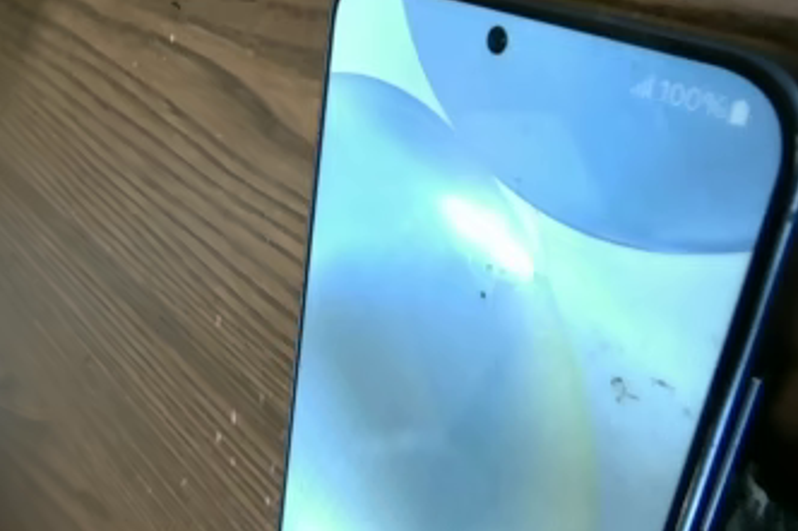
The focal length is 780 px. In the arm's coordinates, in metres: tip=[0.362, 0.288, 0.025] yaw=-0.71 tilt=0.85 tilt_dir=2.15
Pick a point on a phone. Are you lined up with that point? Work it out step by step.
Phone: at (520, 354)
Going straight down, the gripper lands at: (428, 399)
Offset right in the image ≈ 0.015 m
Offset up in the image ≈ 0.013 m
Image right, in the arm's axes = (cos(yaw), sin(yaw)) = (cos(-0.71), sin(-0.71)) = (0.758, -0.652)
Image up, in the arm's axes = (-sin(yaw), cos(yaw)) = (0.652, 0.758)
Move = offset right × image right + offset up × image up = 0.015 × (0.758, -0.652) + 0.013 × (0.652, 0.758) = (0.020, 0.000) m
New position = tip + move = (0.362, 0.288) + (0.020, 0.000) = (0.382, 0.288) m
Length of the move = √(0.020² + 0.000²) = 0.02000 m
Lined up (within 0.02 m)? 0.02000 ≥ 0.02, so no
